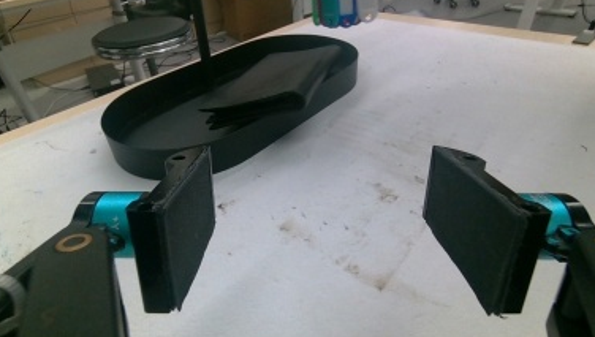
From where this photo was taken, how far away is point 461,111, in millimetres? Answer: 335 millimetres
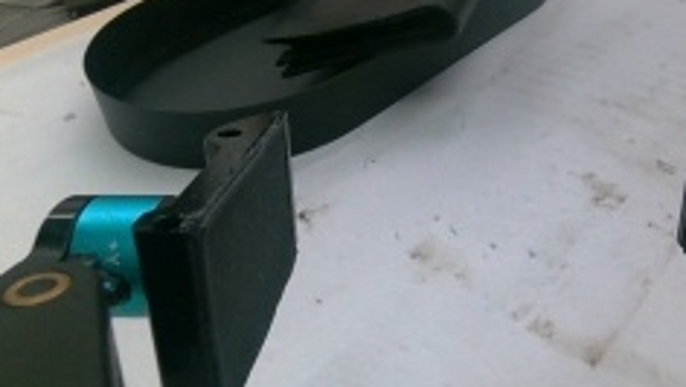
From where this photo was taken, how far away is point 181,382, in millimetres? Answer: 82 millimetres
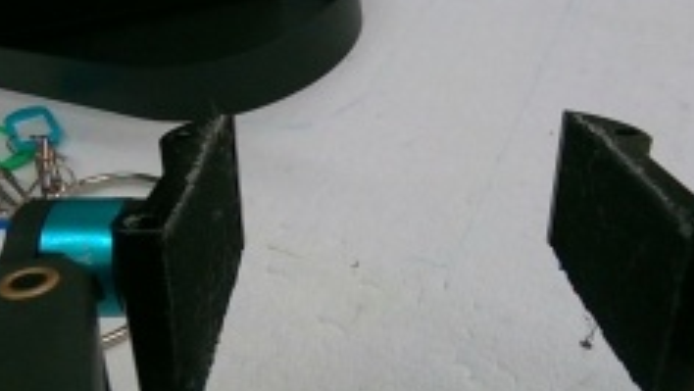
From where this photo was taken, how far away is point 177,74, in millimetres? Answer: 281 millimetres
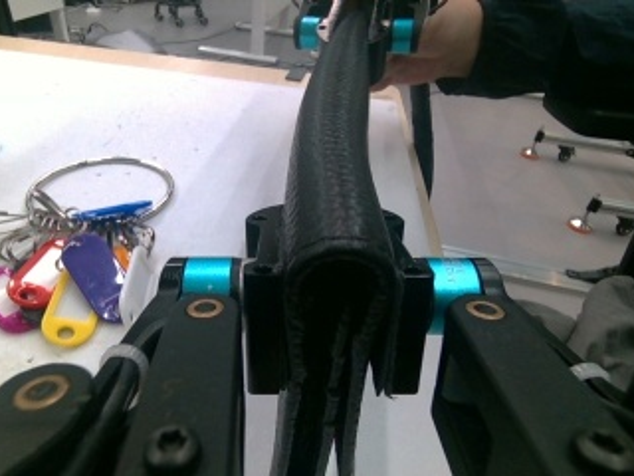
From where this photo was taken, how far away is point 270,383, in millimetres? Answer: 85 millimetres
